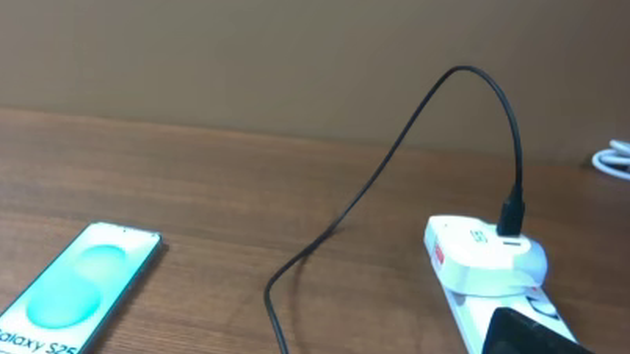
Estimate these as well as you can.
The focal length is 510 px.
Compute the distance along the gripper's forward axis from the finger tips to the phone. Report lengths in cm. The phone: 18.4 centimeters.
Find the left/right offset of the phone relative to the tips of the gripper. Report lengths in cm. Roughly 12.6 centimeters to the left for the phone.
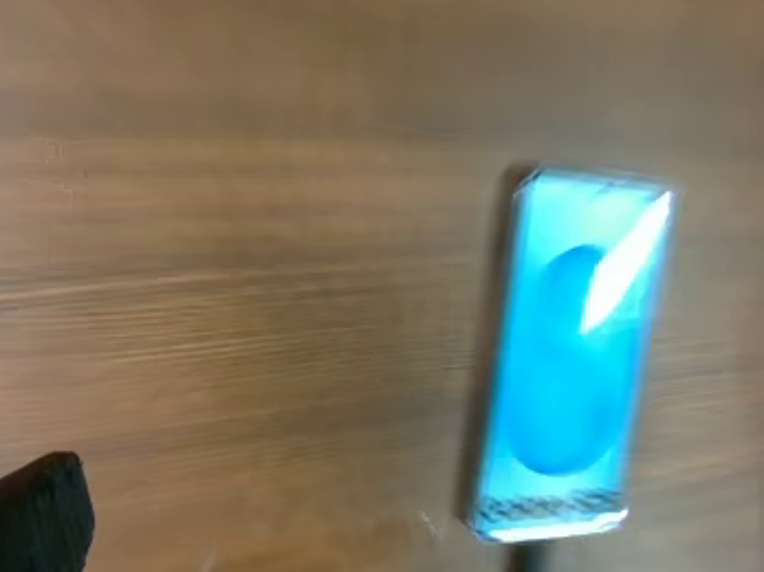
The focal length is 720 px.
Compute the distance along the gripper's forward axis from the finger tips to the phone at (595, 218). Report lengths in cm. The phone: 18.1 centimeters.
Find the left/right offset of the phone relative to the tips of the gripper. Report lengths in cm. Roughly 6.0 centimeters to the right for the phone.
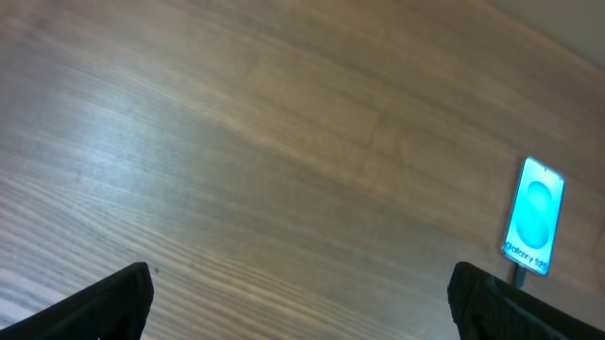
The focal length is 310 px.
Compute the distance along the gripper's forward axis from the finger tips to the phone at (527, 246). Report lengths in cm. The phone: 23.3 centimeters.
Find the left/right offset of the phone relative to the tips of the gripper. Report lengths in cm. Roughly 28.5 centimeters to the right for the phone.
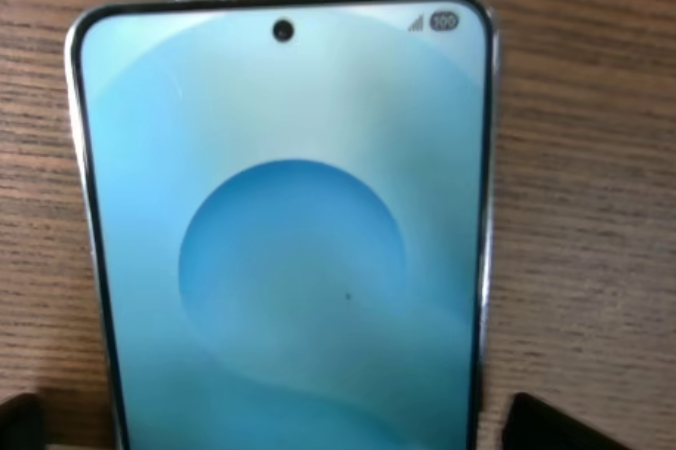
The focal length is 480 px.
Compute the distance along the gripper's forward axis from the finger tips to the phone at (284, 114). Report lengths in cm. The phone: 1.2 centimeters.
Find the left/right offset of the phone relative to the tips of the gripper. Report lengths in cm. Roughly 0.2 centimeters to the right for the phone.
